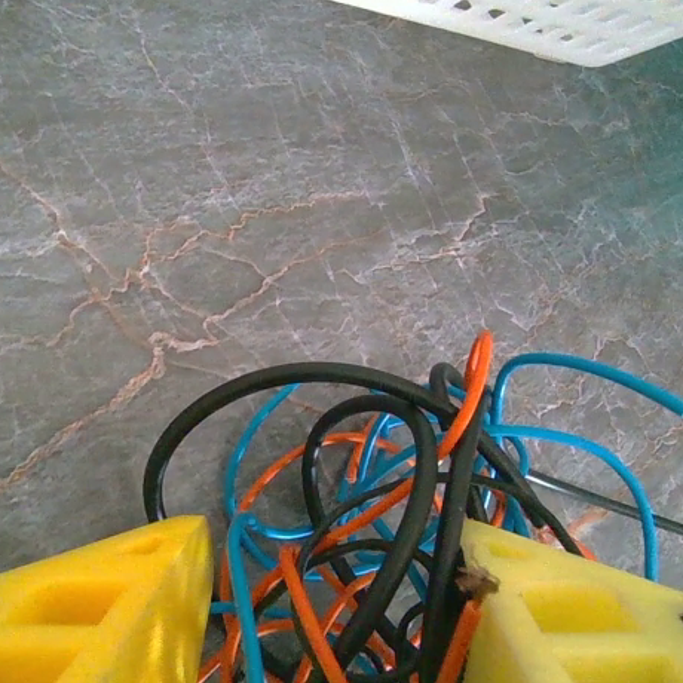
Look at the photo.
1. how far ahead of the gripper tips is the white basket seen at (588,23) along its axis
12.1 centimetres.
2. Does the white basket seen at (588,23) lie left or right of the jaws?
Right.
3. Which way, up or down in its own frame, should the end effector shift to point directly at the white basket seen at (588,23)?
Up.
